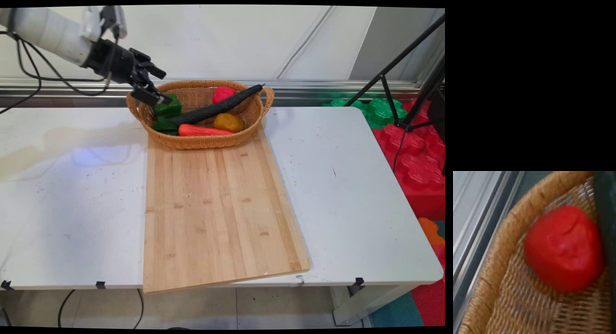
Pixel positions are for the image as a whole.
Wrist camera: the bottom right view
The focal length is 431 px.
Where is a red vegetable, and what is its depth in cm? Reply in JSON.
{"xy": [562, 248], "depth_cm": 36.6}
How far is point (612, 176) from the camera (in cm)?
37.0
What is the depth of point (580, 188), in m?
0.415
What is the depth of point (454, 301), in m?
0.450
